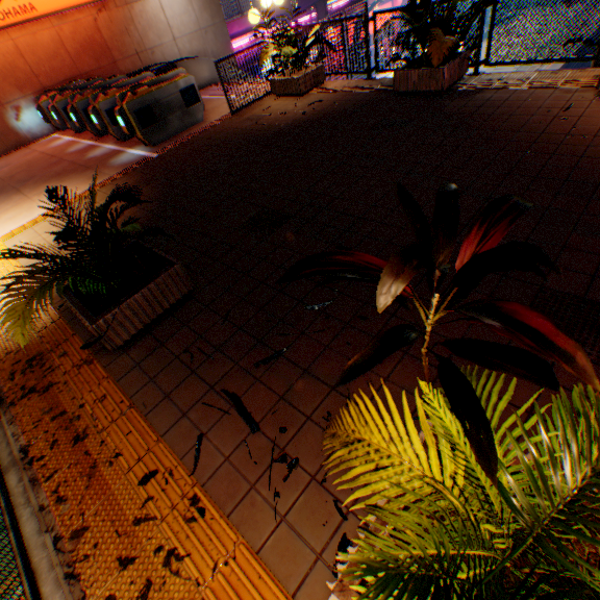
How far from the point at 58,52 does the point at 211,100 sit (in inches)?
267

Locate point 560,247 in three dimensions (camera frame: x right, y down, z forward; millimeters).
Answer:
(2387, -483, 3106)

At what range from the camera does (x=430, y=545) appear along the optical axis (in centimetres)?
100

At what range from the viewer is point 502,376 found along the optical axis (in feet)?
4.33

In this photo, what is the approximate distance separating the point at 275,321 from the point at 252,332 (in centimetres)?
25

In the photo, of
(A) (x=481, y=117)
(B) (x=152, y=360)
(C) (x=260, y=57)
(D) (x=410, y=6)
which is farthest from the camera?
(C) (x=260, y=57)

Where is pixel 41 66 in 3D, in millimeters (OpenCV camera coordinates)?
(-9368, -8450, 11847)

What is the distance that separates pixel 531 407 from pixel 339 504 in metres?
1.39

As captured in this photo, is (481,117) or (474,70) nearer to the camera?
(481,117)

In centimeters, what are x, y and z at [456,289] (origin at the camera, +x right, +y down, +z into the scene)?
(53, -4, 114)

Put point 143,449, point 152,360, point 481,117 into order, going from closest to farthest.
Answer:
point 143,449
point 152,360
point 481,117

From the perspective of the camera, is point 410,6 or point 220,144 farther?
point 220,144

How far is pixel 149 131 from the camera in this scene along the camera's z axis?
8.10 meters

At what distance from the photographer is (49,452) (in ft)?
8.94

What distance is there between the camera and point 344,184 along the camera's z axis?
4.83 metres

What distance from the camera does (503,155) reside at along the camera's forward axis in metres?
4.43

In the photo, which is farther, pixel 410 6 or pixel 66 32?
pixel 66 32

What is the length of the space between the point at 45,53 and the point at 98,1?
282 centimetres

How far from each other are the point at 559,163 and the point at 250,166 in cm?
458

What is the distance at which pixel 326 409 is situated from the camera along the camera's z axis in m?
2.48

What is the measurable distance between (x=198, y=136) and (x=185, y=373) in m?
7.09

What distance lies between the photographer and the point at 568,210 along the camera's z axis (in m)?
3.42

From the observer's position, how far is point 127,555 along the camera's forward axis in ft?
6.81
